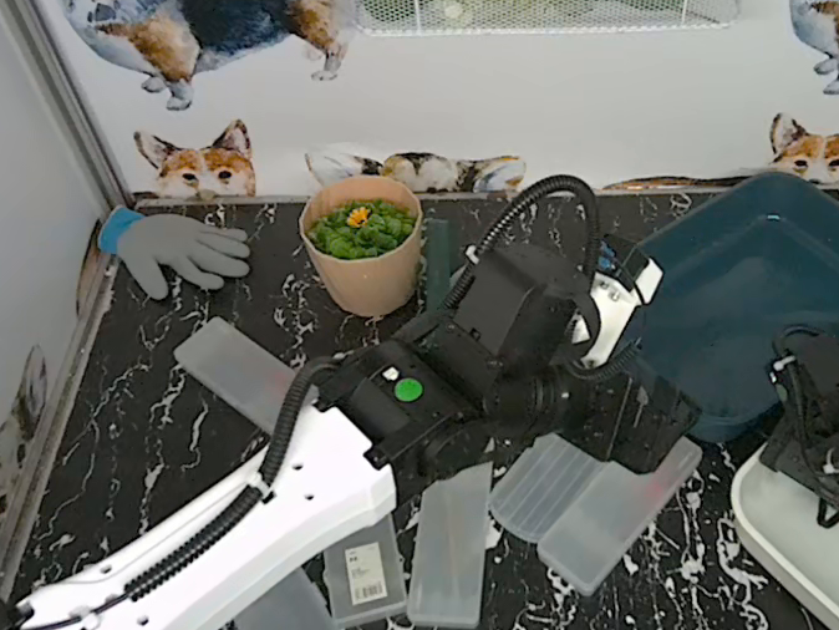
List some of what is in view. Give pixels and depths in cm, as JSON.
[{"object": "dark green case", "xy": [443, 218], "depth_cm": 122.1}, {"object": "grey work glove", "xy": [157, 245], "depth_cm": 118.6}, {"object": "pink pot with green plant", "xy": [364, 234], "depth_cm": 103.3}]
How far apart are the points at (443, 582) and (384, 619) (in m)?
0.065
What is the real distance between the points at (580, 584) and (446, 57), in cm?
63.3
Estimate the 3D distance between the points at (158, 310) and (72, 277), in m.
0.146
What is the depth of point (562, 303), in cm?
55.3
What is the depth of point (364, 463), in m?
0.487
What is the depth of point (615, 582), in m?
0.901
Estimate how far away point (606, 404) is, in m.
0.635
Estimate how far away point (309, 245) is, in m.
1.038
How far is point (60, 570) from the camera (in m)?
0.915
